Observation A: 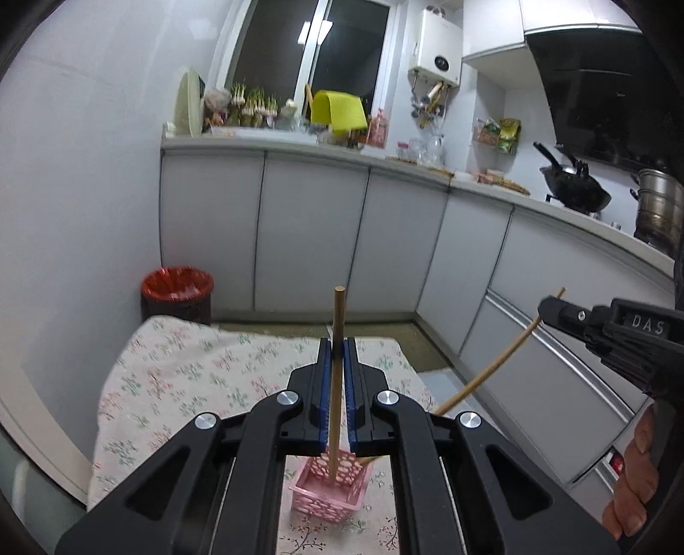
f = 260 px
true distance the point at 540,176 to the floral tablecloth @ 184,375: 171.8 centimeters
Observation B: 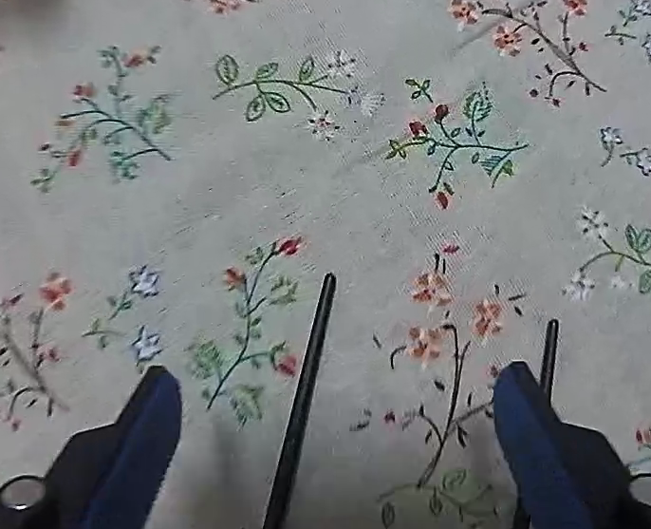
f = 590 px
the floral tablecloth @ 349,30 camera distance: 18.0 centimeters
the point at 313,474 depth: 16.3 centimeters
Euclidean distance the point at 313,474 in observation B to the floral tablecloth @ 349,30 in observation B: 13.9 centimeters
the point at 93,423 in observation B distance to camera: 16.3 centimeters
